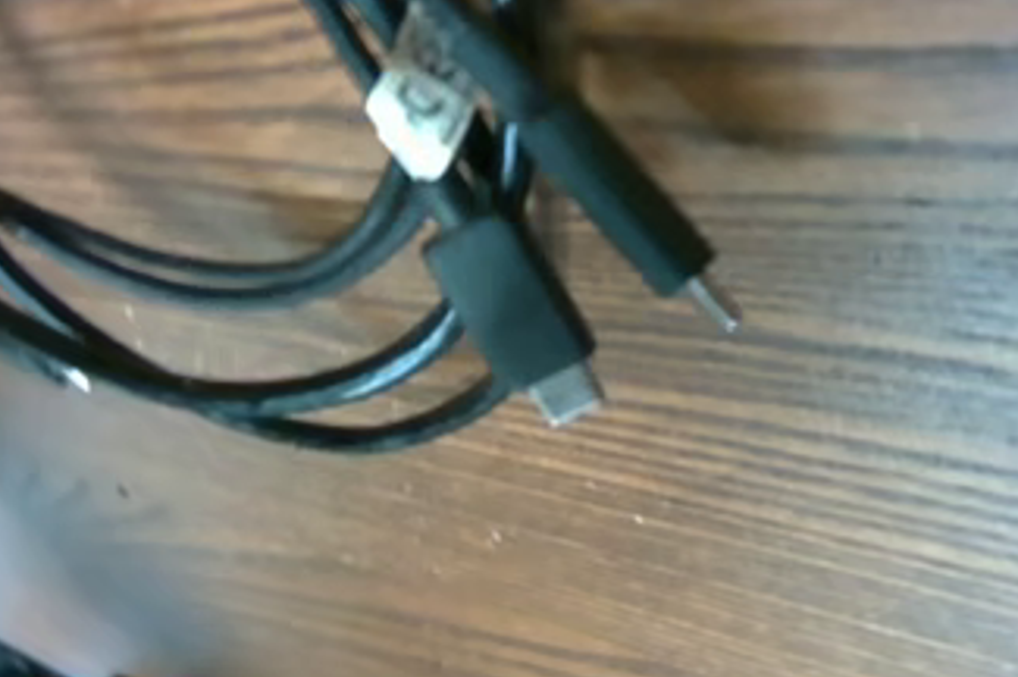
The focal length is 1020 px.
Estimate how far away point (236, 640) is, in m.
0.374
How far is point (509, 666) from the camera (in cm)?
25.3
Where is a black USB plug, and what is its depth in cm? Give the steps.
Position in the image: (490, 267)
Opposite edges: (464, 224), (578, 415)
Size in pixels = √((578 − 464)² + (415 − 224)²) = 222 px
True size ≈ 2.7 cm
Distance = focal length × true size ÷ size in pixels = 1020 × 2.7 ÷ 222 = 12.4 cm
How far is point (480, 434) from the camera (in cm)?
18.4
